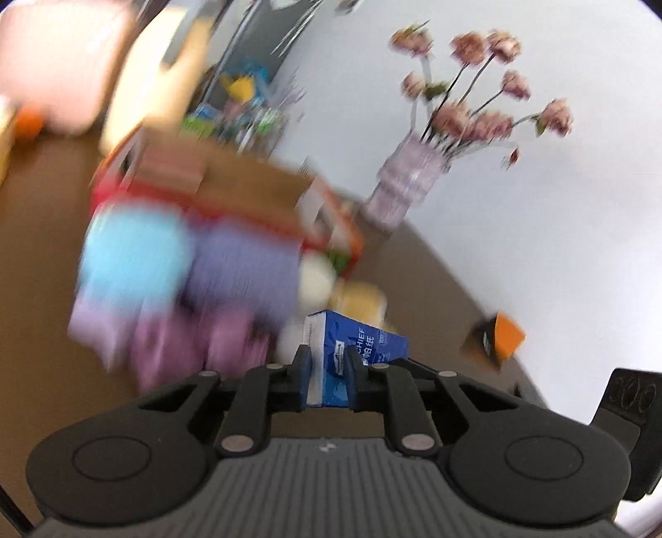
Query: I want to know how far pixel (156, 130) is from pixel (339, 310). (in inches)
Result: Roughly 15 inches in a straight line.
Query: How far away from the viewer does pixel (214, 368) sit? (in inches)
Result: Estimated at 8 inches.
Query: Order pixel (310, 197) and pixel (410, 403) by distance to the camera: which is closest?
Result: I'd say pixel (410, 403).
